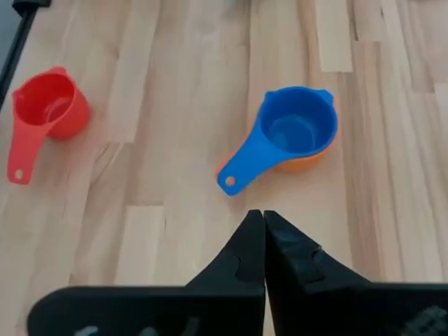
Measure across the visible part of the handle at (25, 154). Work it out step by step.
Physical size ≈ 6.6 cm
Edges: (19, 183), (32, 125)
Apparent size = √((32 - 19)² + (183 - 125)²) = 59 px
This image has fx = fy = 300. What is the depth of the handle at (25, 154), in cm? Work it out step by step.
Distance from the camera = focal length · physical size / apparent size = 300 · 6.6 / 59 = 33.6 cm
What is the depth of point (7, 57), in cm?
44.1
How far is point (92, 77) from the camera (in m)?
0.42
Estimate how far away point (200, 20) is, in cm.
44.0
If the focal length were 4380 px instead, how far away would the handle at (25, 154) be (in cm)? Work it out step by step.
Distance from the camera = focal length · physical size / apparent size = 4380 · 6.6 / 59 = 490.0 cm
